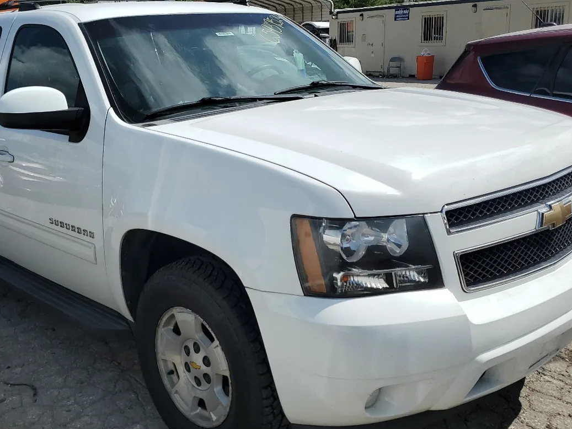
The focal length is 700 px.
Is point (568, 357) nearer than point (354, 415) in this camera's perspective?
No

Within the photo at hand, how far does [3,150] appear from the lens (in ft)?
12.7

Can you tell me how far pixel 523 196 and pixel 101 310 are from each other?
6.67 feet

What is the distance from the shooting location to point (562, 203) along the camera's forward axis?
111 inches

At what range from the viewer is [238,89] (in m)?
3.44

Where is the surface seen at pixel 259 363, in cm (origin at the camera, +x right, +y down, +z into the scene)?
(-10, 54, 254)

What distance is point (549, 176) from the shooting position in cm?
278

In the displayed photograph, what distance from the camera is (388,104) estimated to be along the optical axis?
3410 mm

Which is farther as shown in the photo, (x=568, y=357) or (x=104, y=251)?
(x=568, y=357)

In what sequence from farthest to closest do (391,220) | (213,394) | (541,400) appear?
1. (541,400)
2. (213,394)
3. (391,220)

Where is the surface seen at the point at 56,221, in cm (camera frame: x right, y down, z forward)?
(-117, 4, 352)

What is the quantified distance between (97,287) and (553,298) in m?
2.05

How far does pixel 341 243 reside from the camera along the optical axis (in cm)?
233

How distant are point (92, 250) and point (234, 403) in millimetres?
1130

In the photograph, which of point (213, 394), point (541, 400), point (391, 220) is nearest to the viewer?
point (391, 220)

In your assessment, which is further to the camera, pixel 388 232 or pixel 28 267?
pixel 28 267

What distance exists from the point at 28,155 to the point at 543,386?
288 cm

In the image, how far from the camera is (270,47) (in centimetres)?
394

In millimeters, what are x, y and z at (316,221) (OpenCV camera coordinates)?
(99, 25, 2338)

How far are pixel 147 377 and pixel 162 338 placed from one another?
0.25 meters

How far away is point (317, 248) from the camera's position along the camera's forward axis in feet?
7.66

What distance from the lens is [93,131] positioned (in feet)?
10.5

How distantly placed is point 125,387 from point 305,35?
7.72 feet
